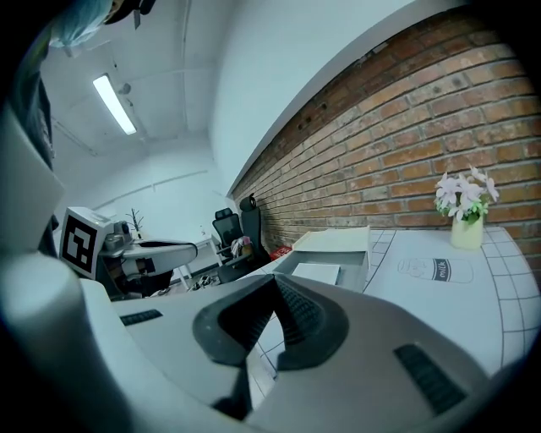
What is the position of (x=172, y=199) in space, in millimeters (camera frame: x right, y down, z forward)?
(-2144, -305, 2318)

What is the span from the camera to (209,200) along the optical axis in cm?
264.5

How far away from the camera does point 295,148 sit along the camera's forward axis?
0.766 metres

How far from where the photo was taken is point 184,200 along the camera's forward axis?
2.424m

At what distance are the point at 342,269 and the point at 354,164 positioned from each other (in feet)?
1.448

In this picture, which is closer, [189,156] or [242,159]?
[242,159]

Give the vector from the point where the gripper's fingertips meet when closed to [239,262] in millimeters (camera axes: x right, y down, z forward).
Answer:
(-287, 378, 953)

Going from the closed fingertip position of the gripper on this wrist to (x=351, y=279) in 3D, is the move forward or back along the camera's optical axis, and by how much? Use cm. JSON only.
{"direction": "forward", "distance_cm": 17.5}

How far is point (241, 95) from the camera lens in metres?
0.835

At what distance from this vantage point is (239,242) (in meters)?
1.321

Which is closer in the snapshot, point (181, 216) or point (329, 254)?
point (329, 254)

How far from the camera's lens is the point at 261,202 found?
4.881 ft

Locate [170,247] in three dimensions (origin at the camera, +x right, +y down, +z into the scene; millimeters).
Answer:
(-142, 47, 146)

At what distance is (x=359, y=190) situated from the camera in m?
0.510

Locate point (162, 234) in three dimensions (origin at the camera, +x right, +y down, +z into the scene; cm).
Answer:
(-232.3, 44.8, 218.3)

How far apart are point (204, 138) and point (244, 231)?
265.3cm

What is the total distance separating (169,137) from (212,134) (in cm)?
126.4

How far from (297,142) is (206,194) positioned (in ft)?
8.172

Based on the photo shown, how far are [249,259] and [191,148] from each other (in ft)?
9.451

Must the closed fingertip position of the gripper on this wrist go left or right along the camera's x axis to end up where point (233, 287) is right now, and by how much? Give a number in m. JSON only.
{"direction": "left", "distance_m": 0.021}

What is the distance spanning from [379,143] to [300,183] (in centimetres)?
52.5

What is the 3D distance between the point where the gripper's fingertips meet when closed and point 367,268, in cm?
31.3

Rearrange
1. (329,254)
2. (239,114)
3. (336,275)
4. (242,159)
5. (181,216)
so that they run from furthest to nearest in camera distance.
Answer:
(181,216)
(242,159)
(239,114)
(329,254)
(336,275)

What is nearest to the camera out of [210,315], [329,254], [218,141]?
[210,315]

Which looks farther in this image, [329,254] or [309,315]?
[329,254]

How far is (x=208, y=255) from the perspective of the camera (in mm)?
2584

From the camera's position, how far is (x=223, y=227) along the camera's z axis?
2430 mm
